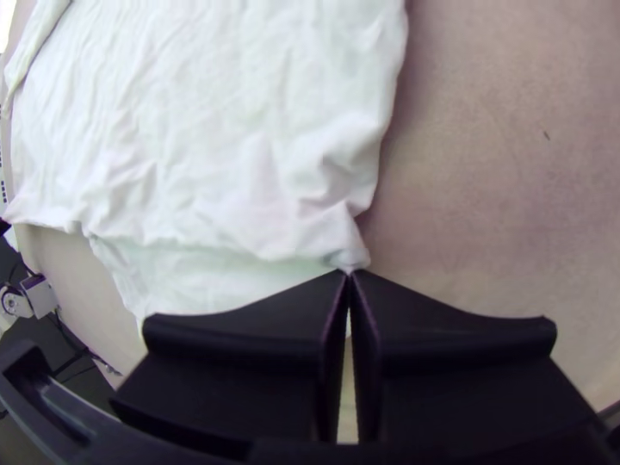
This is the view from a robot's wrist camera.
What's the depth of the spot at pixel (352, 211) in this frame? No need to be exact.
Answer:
11 centimeters or so.
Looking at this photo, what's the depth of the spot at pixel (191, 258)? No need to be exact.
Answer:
That's 14 centimeters.
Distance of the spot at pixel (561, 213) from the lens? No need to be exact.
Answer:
Approximately 9 centimeters.
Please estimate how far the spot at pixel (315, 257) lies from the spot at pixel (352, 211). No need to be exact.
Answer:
~2 centimeters
